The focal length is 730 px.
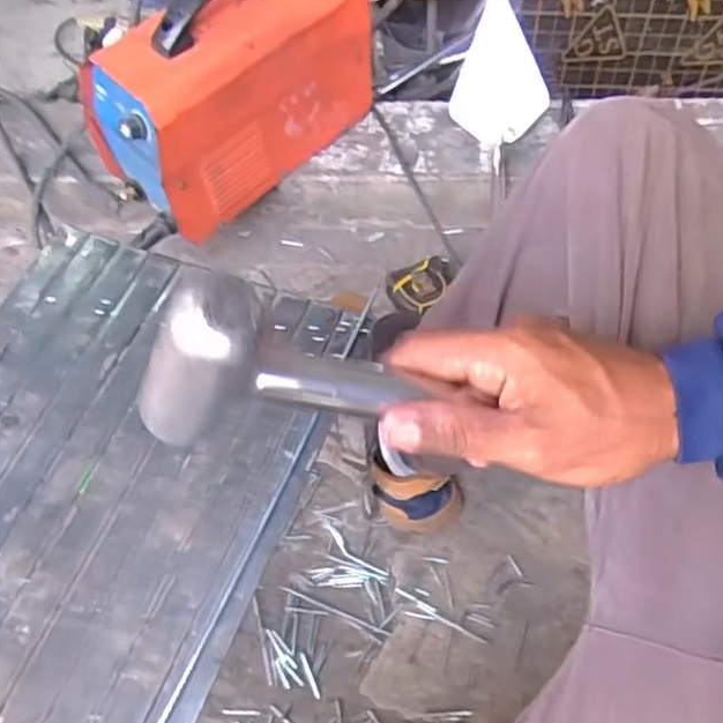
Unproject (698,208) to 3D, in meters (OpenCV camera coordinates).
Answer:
(0.207, -0.093, 0.451)

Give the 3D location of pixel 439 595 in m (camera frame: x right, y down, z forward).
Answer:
(0.085, 0.256, 0.789)

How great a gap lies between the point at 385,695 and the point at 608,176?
557 mm

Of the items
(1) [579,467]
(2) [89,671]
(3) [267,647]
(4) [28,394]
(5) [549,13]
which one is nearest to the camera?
(1) [579,467]

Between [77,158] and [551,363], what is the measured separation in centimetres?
84.6

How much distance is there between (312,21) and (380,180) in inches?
8.31

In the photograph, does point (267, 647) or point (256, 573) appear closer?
point (256, 573)

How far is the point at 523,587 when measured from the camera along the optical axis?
31.20 inches

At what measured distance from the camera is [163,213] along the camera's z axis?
0.910m

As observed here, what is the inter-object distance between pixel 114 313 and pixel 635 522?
1.196ft

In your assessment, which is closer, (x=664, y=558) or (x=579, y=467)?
(x=579, y=467)

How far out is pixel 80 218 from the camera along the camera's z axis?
1017 millimetres

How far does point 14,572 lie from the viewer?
42.4 cm

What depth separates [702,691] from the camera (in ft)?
1.073

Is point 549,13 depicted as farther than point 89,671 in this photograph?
Yes

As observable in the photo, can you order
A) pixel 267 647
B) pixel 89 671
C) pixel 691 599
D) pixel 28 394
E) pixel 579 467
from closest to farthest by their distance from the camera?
pixel 579 467 → pixel 691 599 → pixel 89 671 → pixel 28 394 → pixel 267 647

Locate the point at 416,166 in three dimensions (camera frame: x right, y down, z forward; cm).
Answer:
(7.3, -25.5, 97.8)

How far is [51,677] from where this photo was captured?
0.396m

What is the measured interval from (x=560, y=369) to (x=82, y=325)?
1.145 ft

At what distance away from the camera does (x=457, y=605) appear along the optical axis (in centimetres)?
78.2

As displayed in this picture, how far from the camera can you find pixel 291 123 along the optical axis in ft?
2.985

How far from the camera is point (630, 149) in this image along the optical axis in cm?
45.7

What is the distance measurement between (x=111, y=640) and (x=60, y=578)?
0.049 metres
